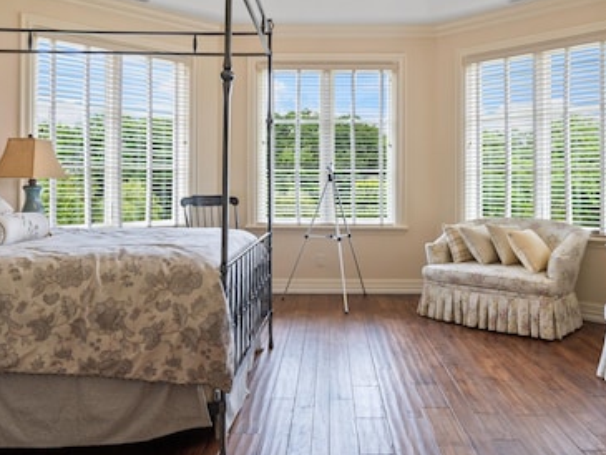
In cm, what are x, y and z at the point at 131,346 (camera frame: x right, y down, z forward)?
(-69, 47, 225)

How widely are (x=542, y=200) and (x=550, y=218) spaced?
181 mm

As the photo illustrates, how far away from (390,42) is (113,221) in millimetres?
3229

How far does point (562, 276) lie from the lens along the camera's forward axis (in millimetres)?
4061

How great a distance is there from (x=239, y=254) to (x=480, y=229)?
2707 millimetres

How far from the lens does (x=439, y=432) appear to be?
2.58 m

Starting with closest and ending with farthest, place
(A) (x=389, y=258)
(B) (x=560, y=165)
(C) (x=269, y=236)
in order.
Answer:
(C) (x=269, y=236)
(B) (x=560, y=165)
(A) (x=389, y=258)

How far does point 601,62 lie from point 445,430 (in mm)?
3544

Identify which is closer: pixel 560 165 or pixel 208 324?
pixel 208 324

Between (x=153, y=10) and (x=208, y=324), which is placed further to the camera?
(x=153, y=10)

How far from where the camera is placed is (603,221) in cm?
450

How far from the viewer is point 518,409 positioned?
281 cm

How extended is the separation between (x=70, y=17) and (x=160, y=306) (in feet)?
11.2

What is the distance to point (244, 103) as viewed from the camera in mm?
5434

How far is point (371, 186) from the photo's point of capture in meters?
5.52

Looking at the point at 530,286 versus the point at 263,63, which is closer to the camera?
the point at 530,286

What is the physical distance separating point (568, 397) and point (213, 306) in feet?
6.69

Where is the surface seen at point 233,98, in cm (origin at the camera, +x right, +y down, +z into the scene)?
(-70, -131, 537)

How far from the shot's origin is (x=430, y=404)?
9.51ft

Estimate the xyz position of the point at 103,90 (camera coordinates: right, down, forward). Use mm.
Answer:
(-1749, -1218, 4712)

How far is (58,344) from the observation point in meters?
2.25

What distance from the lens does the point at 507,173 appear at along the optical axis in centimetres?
504

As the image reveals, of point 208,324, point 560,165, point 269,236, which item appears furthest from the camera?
point 560,165
